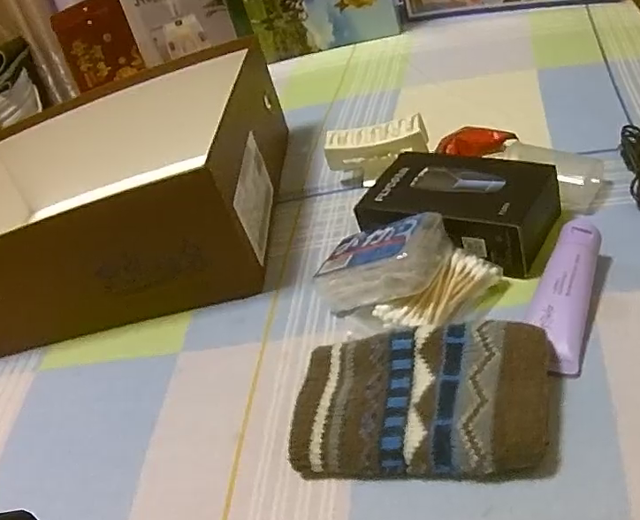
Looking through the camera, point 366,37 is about 0.814 meters away.
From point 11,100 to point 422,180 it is 1.451 meters.
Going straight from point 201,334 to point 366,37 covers 0.487 meters.
